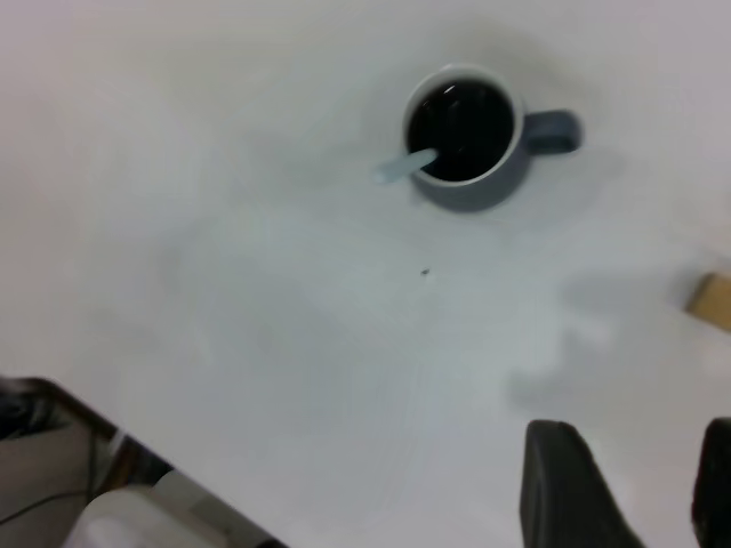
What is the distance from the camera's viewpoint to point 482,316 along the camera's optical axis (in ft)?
1.761

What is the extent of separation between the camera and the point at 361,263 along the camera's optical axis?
1.846ft

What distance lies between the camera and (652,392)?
50.5 cm

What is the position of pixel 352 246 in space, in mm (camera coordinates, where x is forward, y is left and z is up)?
(566, 6, 28)

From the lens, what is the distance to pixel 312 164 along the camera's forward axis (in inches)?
22.78

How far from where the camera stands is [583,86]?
53.1 cm

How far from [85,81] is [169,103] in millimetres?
88

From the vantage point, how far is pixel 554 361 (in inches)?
20.56

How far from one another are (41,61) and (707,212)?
22.99 inches

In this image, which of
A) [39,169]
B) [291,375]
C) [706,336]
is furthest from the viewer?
[39,169]

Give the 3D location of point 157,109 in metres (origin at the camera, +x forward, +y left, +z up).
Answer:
(0.616, 0.179, 0.151)

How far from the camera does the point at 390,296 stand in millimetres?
555

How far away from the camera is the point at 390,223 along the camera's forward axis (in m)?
0.559

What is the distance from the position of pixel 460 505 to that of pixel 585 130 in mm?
299

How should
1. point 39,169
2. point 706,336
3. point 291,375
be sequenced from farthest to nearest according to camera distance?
1. point 39,169
2. point 291,375
3. point 706,336

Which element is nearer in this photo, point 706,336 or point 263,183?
point 706,336

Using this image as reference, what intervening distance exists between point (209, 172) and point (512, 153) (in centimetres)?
27.1

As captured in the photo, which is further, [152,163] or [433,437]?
[152,163]

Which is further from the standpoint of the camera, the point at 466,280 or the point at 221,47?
the point at 221,47

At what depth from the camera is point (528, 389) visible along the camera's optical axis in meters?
0.525

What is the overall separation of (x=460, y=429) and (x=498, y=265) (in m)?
0.130

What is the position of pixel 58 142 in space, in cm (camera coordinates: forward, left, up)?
(63.8, 27.4, 12.6)

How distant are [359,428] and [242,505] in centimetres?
11.7
